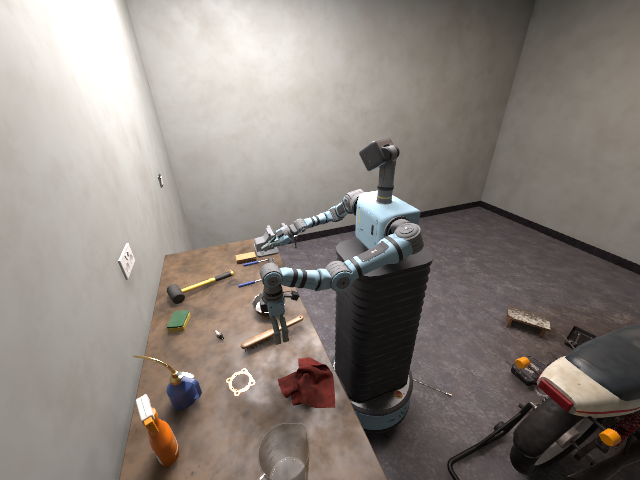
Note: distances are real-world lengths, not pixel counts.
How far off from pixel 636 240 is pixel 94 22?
15.366 ft

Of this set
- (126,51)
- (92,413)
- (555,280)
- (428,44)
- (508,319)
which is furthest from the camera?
(428,44)

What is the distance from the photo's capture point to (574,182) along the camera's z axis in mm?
3290

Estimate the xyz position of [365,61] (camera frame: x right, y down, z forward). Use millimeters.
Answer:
(477, -1872, 2945)

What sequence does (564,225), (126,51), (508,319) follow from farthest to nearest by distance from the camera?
(564,225) > (508,319) > (126,51)

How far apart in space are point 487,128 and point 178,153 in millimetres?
3959

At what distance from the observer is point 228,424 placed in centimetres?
84.2

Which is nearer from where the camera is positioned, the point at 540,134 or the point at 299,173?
the point at 299,173

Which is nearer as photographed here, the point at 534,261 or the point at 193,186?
the point at 193,186

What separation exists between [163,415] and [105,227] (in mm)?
653

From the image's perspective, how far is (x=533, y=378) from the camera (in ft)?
6.055

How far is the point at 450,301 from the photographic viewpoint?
2608mm

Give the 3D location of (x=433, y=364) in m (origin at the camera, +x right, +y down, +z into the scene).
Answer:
(0.820, 0.900, 2.030)

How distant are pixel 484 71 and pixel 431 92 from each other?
0.792 meters

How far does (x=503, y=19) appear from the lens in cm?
327.8

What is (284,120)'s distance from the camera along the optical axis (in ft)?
9.592

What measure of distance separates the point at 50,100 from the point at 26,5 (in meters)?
0.250

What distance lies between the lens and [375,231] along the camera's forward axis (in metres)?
1.134

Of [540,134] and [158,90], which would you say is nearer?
[158,90]

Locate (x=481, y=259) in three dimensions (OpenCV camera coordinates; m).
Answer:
(1.846, 0.223, 3.211)

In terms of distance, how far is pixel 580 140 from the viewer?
316.2cm

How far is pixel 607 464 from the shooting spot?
1.216m

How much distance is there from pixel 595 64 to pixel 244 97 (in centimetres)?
363.0
